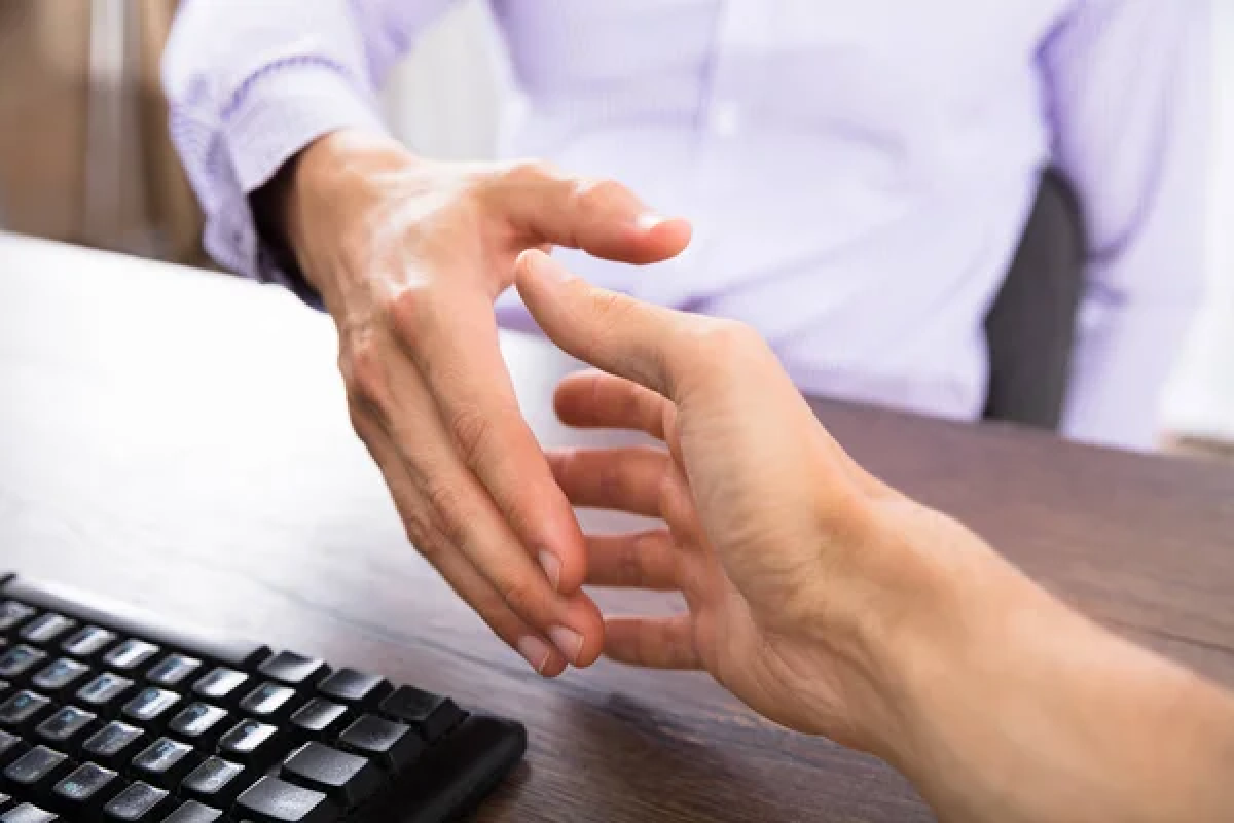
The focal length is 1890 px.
the shirt cuff at pixel <280, 138> camera depth:
641 millimeters
larger camera distance the spot at pixel <1200, 630> or the keyboard key at pixel <334, 774>:
the spot at pixel <1200, 630>
proximity winner the spot at pixel <548, 215> vs the spot at pixel <597, 151>:
the spot at pixel <548, 215>
